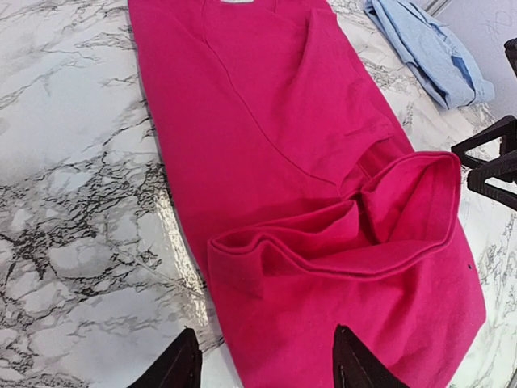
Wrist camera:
In the wrist camera's image, what's the vertical gap between the light blue shirt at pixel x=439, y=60 and the gripper's pointing direction in centimetres? Leave out the unit. Positive means down.
-14.8
Do we move right or left to line up with the red cloth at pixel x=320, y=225?
right
What vertical offset, in the gripper frame, lies between the red cloth and the gripper's approach axis in centimetres? Leave out the unit. Use signs: + is down.
-0.6
